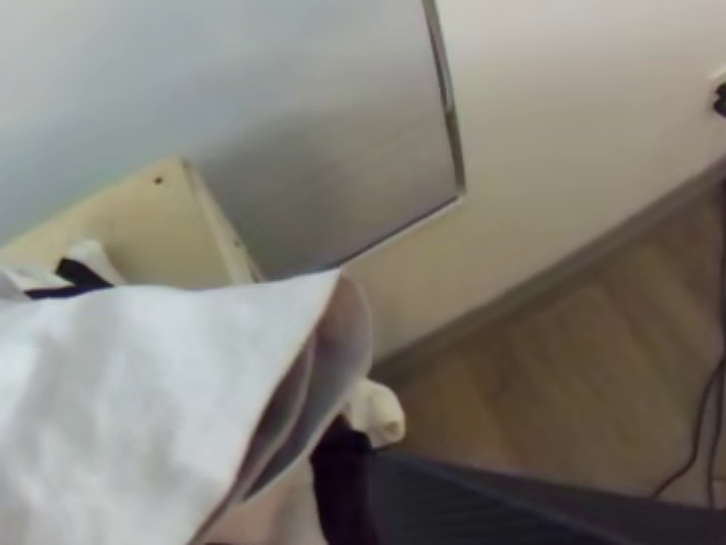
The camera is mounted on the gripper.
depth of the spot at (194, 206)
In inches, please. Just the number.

20.7

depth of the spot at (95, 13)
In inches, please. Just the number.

19.4

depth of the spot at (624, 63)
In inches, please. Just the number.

33.9

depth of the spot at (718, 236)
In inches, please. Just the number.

52.2

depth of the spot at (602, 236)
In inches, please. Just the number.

47.9

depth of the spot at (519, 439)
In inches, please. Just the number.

47.4

